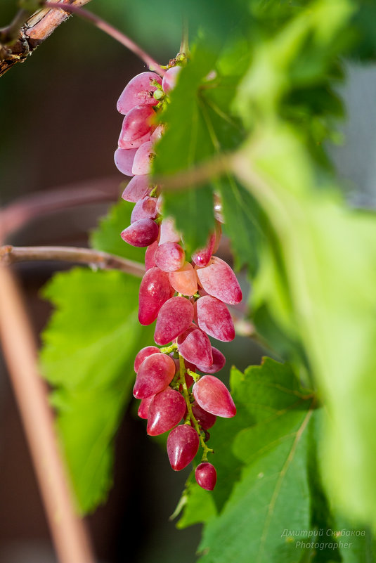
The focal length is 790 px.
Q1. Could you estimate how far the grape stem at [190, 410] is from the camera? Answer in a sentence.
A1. It's about 35.7 centimeters away.

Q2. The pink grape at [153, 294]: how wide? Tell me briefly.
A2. roughly 1.3 centimeters

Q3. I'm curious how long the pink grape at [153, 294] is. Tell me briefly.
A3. Looks like 2.5 centimeters.

